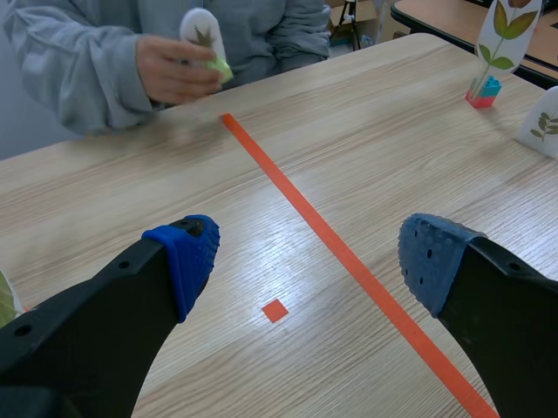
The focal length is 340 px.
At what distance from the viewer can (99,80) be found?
1.420 feet

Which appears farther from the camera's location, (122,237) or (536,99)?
(536,99)

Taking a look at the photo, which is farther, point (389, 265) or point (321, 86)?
point (321, 86)

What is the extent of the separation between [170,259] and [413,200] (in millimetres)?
402

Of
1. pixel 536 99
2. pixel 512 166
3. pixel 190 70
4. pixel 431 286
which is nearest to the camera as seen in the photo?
pixel 431 286

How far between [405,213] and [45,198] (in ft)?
1.510

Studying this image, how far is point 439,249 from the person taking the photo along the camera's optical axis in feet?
0.339

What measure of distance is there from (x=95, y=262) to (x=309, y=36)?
55.5cm

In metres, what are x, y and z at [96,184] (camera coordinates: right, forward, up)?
(-0.247, 0.453, 0.043)

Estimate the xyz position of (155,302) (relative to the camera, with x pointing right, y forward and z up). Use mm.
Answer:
(-35, 94, -24)

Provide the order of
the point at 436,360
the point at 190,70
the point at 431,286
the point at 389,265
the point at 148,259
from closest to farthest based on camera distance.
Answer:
the point at 148,259, the point at 431,286, the point at 436,360, the point at 389,265, the point at 190,70

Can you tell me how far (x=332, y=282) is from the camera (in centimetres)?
36.7

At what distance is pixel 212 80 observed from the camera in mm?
447

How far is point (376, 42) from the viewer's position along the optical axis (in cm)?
217.6

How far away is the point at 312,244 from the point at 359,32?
2.317 metres

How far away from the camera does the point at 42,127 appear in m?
1.008

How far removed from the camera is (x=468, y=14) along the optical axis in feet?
2.759

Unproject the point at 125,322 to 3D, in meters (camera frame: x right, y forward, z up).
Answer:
(-0.038, 0.082, -0.026)

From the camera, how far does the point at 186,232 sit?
105 mm

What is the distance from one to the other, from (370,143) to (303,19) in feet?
1.001

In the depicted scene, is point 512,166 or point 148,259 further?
point 512,166

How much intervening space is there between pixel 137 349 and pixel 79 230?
377 millimetres

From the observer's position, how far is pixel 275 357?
318 mm
